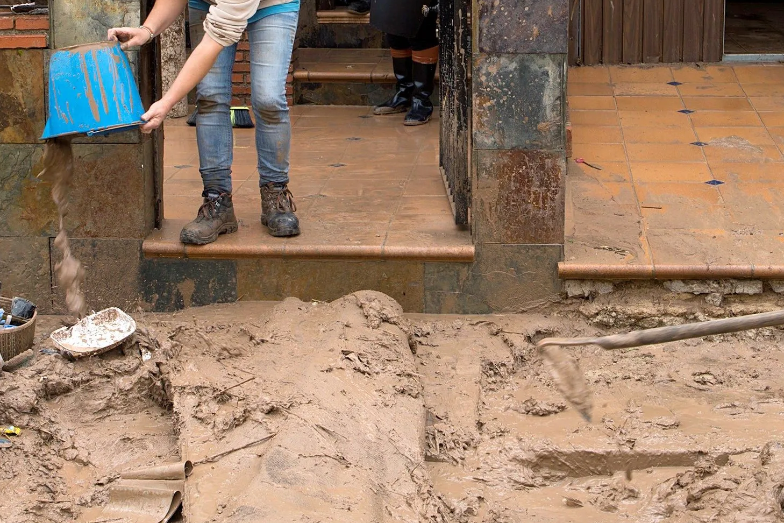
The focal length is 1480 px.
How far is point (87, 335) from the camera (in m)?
5.316
